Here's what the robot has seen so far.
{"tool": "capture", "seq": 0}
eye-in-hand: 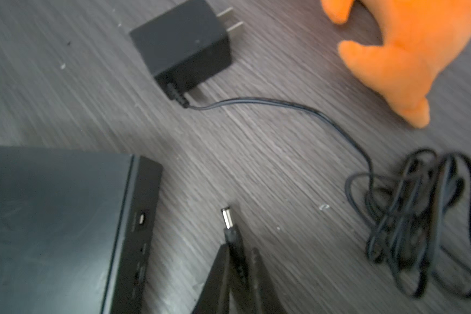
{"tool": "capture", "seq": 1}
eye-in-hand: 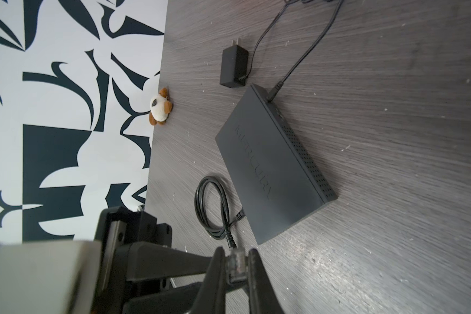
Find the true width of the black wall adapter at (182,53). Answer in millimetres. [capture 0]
48 millimeters
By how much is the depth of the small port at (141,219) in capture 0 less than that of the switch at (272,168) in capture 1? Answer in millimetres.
113 millimeters
